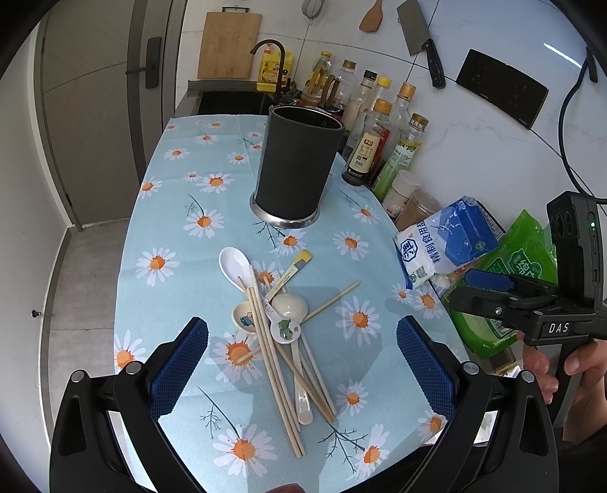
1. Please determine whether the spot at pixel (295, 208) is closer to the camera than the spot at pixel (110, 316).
Yes
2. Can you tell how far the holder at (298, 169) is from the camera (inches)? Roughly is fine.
It's about 12 in away.
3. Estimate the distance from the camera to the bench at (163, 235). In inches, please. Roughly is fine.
12 in or so.
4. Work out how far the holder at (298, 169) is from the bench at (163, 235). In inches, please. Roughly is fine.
The distance is about 8 in.
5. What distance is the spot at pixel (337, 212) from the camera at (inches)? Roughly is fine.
Looks like 17 in.
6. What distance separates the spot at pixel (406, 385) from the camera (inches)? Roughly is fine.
That's 10 in.
